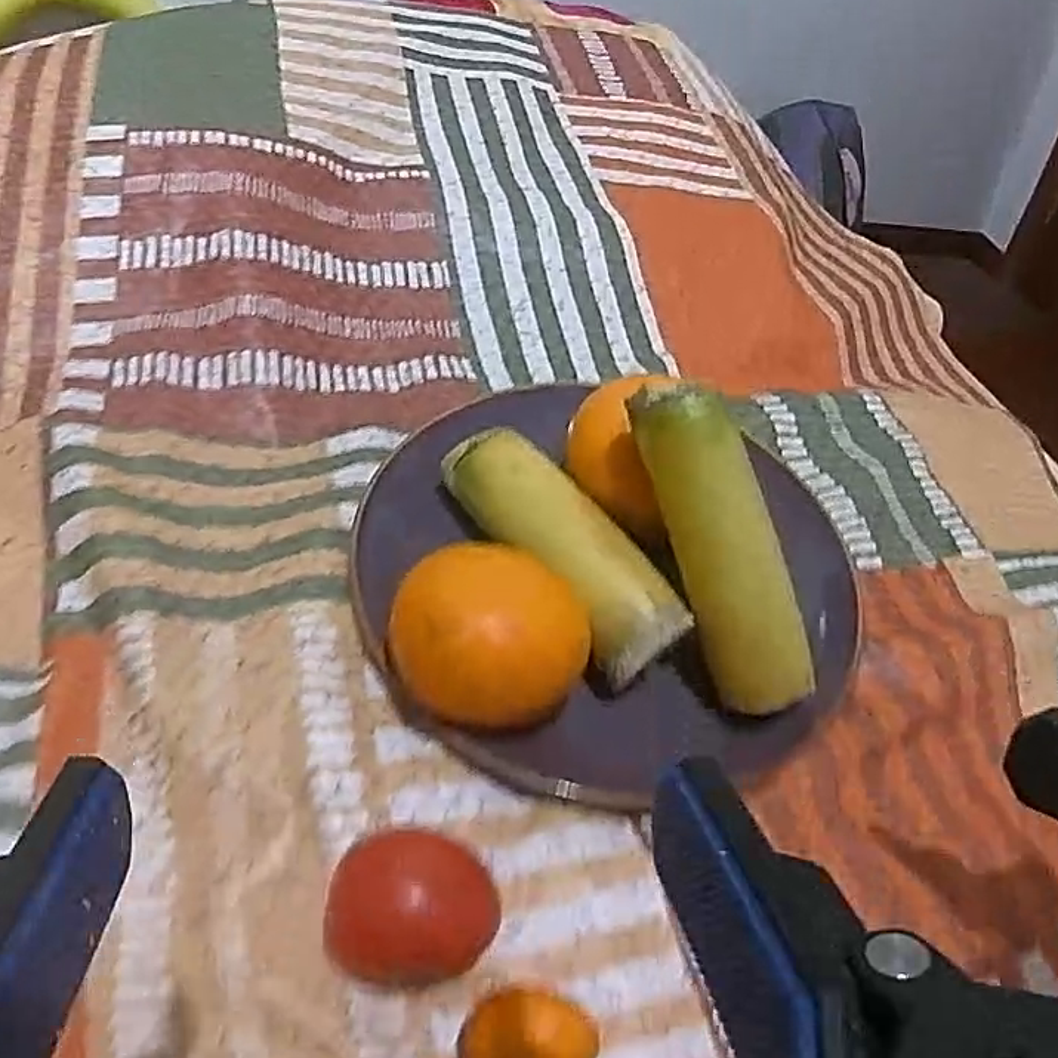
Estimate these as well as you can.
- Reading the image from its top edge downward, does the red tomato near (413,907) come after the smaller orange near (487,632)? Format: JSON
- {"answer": "yes"}
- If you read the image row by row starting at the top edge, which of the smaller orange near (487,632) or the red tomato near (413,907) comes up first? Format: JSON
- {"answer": "the smaller orange"}
